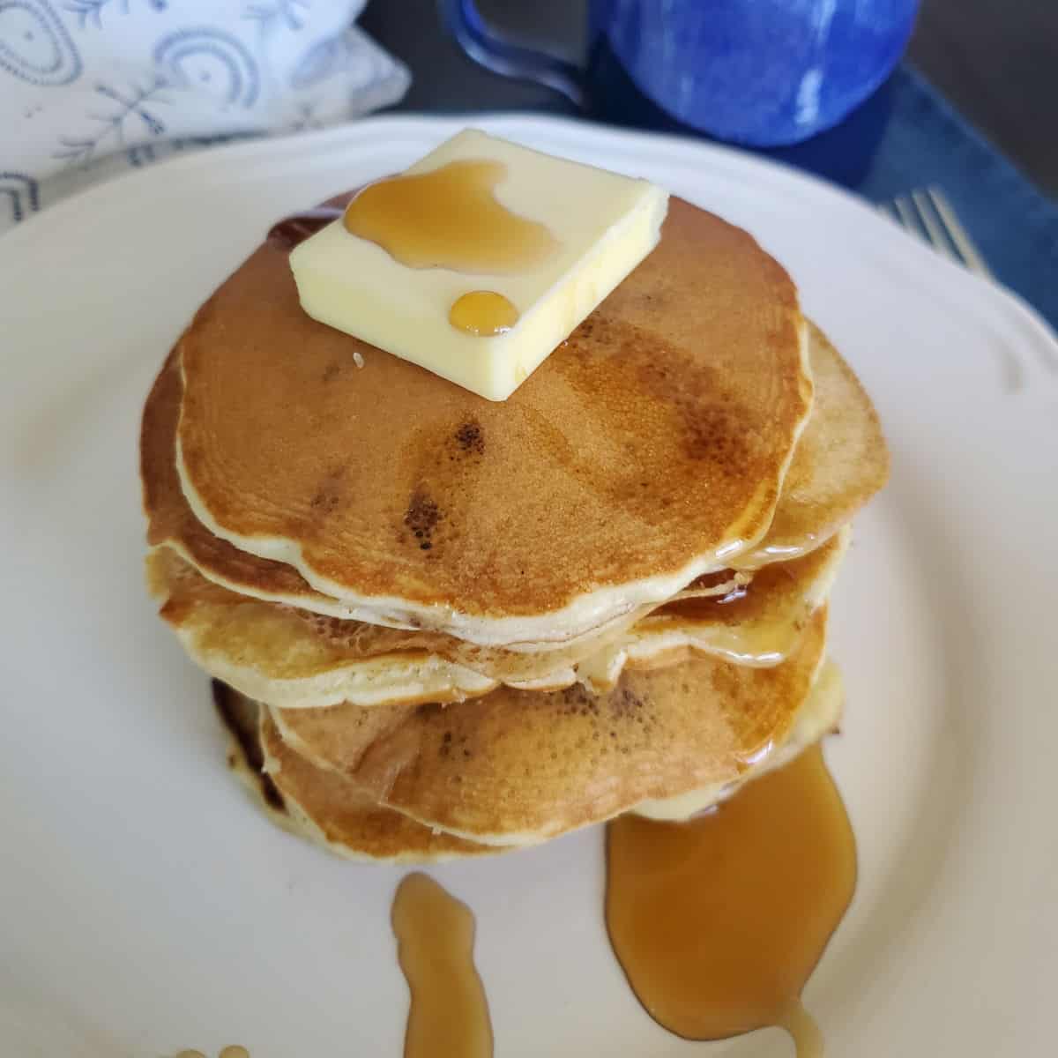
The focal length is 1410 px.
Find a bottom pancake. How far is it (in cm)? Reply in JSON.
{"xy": [413, 840], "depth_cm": 20.1}
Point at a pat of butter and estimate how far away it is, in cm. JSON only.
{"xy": [477, 259], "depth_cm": 18.7}
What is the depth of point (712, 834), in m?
0.207
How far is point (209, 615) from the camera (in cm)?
20.0
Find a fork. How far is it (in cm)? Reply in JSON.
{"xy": [935, 227], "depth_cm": 28.4}
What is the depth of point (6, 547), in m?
0.231
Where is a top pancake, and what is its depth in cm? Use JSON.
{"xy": [517, 466], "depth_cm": 18.0}
